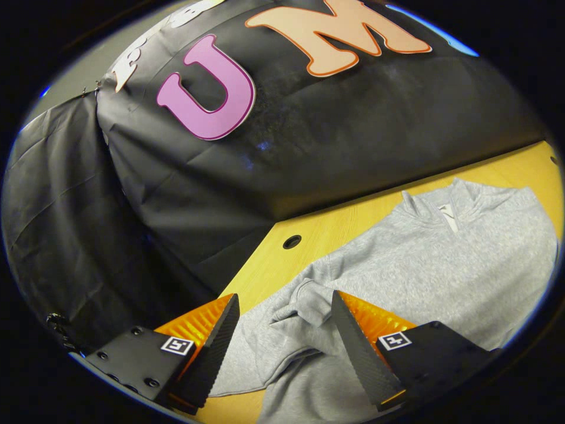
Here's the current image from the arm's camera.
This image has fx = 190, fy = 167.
i need the depth for pixel (263, 170)
about 45.4 cm
What's nearer the camera in this picture, pixel (225, 307) or pixel (198, 268)?
pixel (225, 307)
which is deeper pixel (127, 226) or pixel (143, 129)
pixel (127, 226)
How far does the camera sit from pixel (236, 114)?
about 37.1 cm
i need the depth for pixel (170, 281)
about 56.9 cm
